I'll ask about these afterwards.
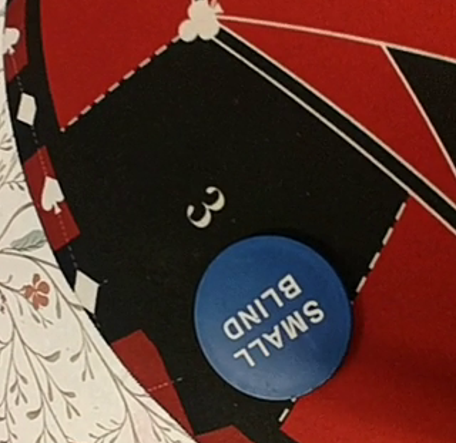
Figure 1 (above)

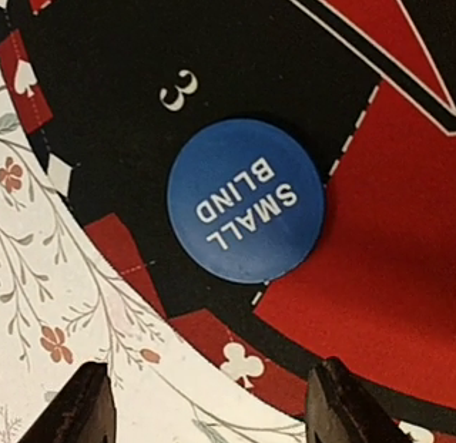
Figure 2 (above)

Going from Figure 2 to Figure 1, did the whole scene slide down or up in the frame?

Down.

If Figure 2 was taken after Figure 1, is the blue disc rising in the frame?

Yes.

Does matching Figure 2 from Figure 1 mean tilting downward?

Yes.

